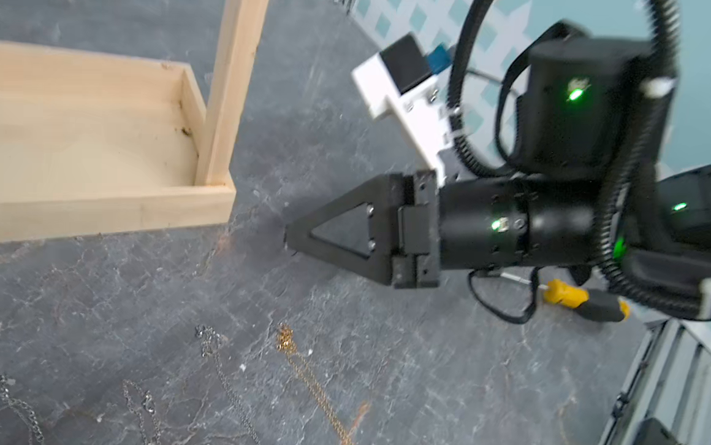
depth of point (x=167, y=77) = 39.0 centimeters
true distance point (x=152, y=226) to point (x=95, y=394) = 12.3 centimeters
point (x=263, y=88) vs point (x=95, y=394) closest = point (x=95, y=394)
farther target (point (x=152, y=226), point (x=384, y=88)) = point (x=152, y=226)
